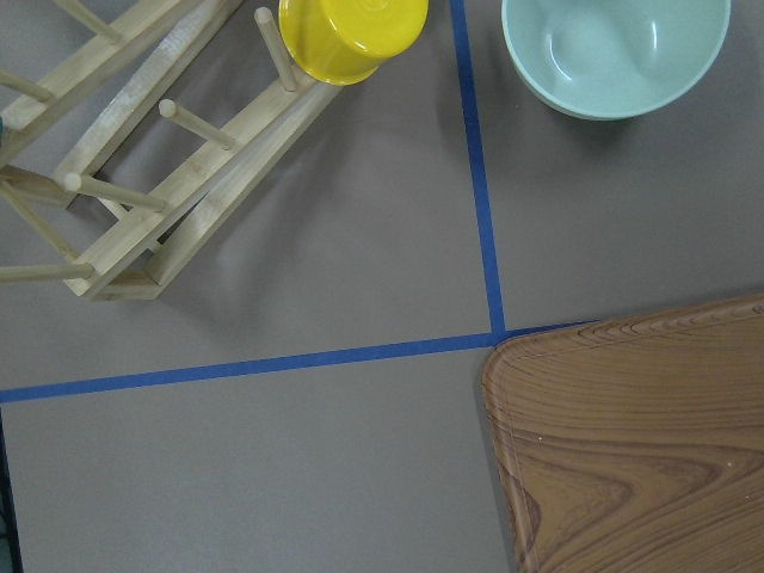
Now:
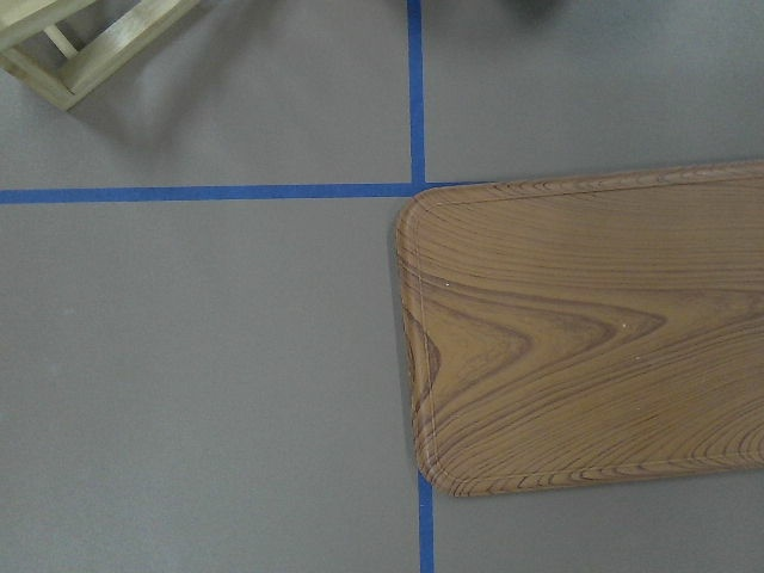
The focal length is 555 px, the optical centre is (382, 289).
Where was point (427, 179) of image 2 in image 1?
[507, 327]
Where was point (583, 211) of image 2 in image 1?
[675, 351]
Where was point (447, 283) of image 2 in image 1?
[539, 436]
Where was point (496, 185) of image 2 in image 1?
[580, 332]
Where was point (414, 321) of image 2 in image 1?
[510, 476]
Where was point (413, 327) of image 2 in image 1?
[509, 482]
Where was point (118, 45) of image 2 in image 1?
[196, 235]
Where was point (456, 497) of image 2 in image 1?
out of view
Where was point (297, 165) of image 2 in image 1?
[377, 326]
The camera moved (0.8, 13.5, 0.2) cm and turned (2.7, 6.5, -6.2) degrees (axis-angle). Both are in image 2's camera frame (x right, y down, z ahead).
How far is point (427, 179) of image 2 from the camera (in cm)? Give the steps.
Match in image 1: (507, 327)
Lens distortion: small
Corrected for the turn = (507, 327) rotated by (-2.7, -6.5, 6.2) degrees = (437, 362)
Disparity in y = 362 - 179 = 183 px
Pixels from centre = 362 - 289 = 73 px
Depth = (focal length * move down - pixels from centre * move ahead) / disparity = (555 * 13.5 - 73 * 0.2) / 183 = (7492.5 - 14.6) / 183 = 7477.9 / 183 = 40.9 cm
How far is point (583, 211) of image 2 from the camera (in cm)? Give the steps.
Match in image 1: (675, 351)
Lens distortion: small
Corrected for the turn = (675, 351) rotated by (-2.7, -6.5, 6.2) degrees = (591, 401)
Disparity in y = 401 - 211 = 190 px
Pixels from centre = 401 - 289 = 112 px
Depth = (focal length * move down - pixels from centre * move ahead) / disparity = (555 * 13.5 - 112 * 0.2) / 190 = (7492.5 - 22.4) / 190 = 7470.1 / 190 = 39.3 cm
